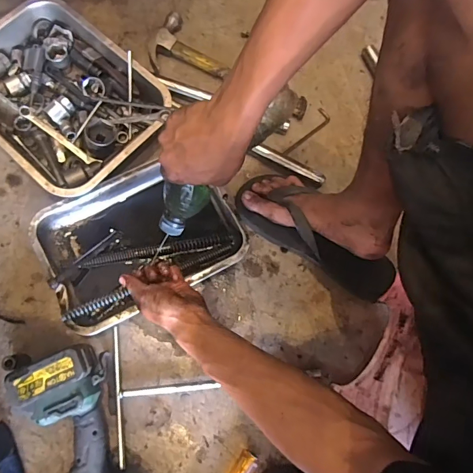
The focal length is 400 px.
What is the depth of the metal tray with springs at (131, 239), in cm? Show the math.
Edges: (49, 283), (226, 201)
Physical size ≈ 31.2 cm
Apparent size = √((226 - 49)² + (283 - 201)²) = 195 px
Distance from the camera = focal length · physical size / apparent size = 400 · 31.2 / 195 = 64.0 cm
